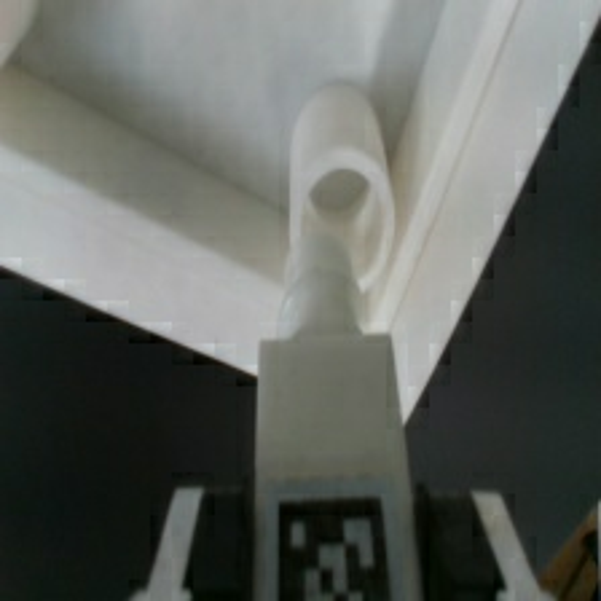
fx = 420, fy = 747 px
Operator: How much further from the lens than pixel (151, 162) is pixel (9, 452)? Report lengths in millimeters. Just the number.
Robot: 70
Operator: From the camera, how far is pixel (315, 325)? Report lengths in millimeters. Just the number.
Robot: 87
Operator: I'd like the distance from the camera to pixel (146, 275). Report lengths in millimeters. Just the number.
Robot: 138
Operator: Need depth of pixel (103, 470) from the camera. Report lengths in millimeters. Just the number.
Robot: 218
